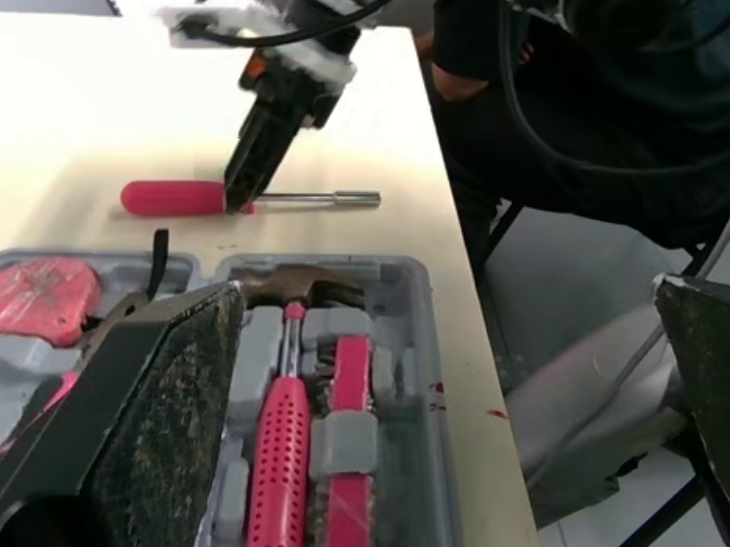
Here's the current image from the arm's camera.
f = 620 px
- Which of the point at column 609, row 401 and the point at column 540, row 374 is the camera farther from?
= point at column 540, row 374
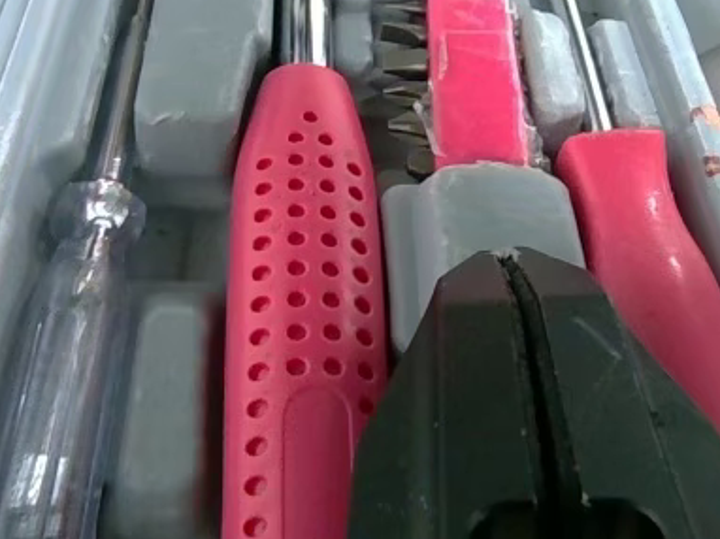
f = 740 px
- Which of the point at column 500, row 153 and the point at column 245, row 321 is the camera farther from?
= point at column 500, row 153
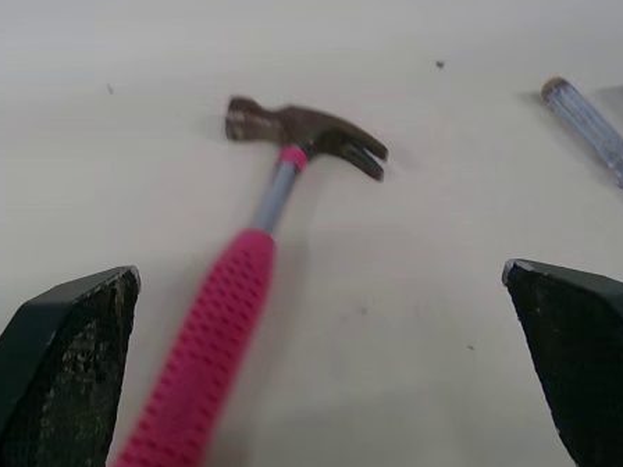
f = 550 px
- Which of the point at column 299, row 278 and the point at column 200, row 345 is the camera farther from?
= point at column 299, row 278
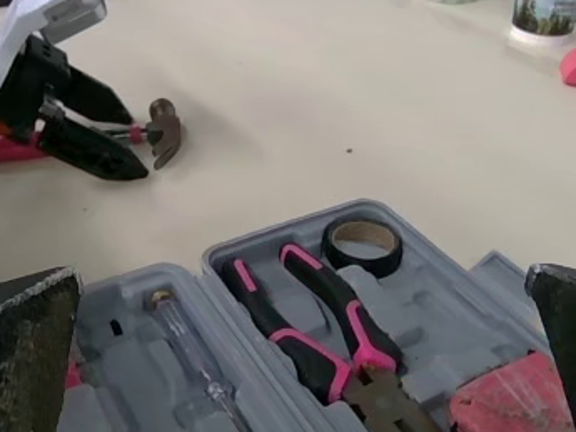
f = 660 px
- Which of the point at column 414, row 271 and the point at column 259, row 182 is the camera farther from?
= point at column 259, row 182
